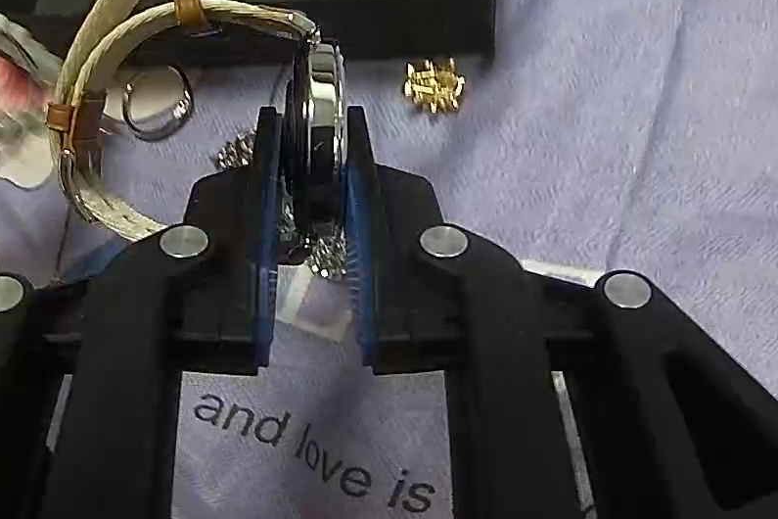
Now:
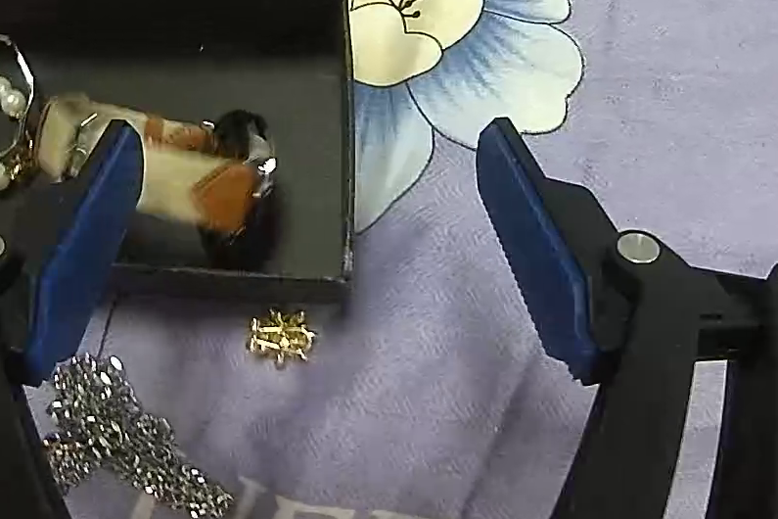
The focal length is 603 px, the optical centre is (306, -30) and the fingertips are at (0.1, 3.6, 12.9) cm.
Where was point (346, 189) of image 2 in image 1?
out of view
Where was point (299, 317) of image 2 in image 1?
[449, 65]
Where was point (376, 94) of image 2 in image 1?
out of view
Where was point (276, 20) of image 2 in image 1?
out of view
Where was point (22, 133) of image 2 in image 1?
out of view
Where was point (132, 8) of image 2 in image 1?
out of view
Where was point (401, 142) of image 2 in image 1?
out of view
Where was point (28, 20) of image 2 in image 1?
out of view
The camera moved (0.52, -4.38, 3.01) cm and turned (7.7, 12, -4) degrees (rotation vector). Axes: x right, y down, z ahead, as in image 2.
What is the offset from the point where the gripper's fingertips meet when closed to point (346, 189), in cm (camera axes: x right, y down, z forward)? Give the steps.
Match in image 1: out of view, so can't triangulate
Depth ≈ 14.5 cm
Right of the camera ≈ 1.0 cm
Down from the camera ≈ 5.5 cm
From the fingertips = (right, down, depth) − fingertips = (1.0, 5.5, 14.5) − (0.1, 3.6, 12.9) = (0.9, 1.9, 1.6) cm
Between the fingers? no
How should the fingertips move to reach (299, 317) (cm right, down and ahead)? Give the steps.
Match in image 1: (449, 65)
Lens distortion: too large to triangulate
Depth ≈ 15.3 cm
Right of the camera ≈ -0.2 cm
Down from the camera ≈ 10.0 cm
From the fingertips = (right, down, depth) − fingertips = (-0.2, 10.0, 15.3) − (0.1, 3.6, 12.9) = (-0.3, 6.4, 2.4) cm
Between the fingers? no
